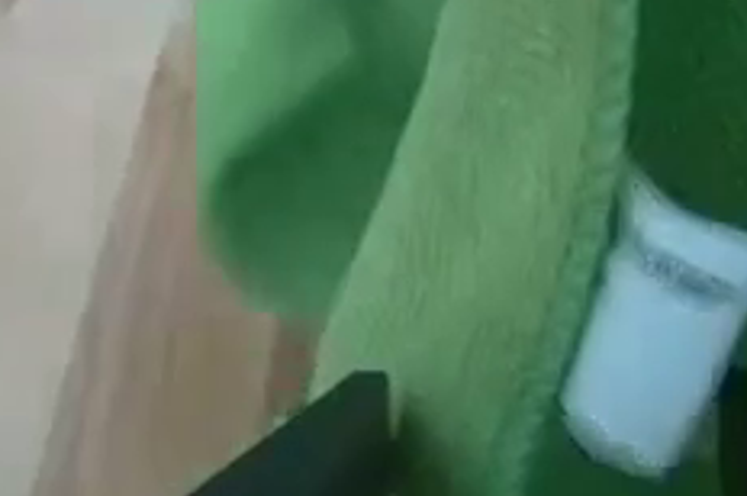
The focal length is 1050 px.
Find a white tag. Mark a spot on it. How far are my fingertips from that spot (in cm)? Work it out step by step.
Where the fingertips would meet: pixel (560, 405), depth ≈ 10.9 cm
White tag: pixel (664, 359), depth ≈ 8.7 cm
Forward = object depth - fingertip depth = 8.7 - 10.9 = -2.2 cm
Right of the fingertips ≈ 0.6 cm
Down from the fingertips ≈ -0.8 cm
Distance = √(forward² + right² + down²) = √((-2.2)² + 0.6² + (-0.8)²) = 2.4 cm
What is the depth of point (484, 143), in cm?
9.7
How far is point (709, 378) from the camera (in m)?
0.088
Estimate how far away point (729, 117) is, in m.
0.097
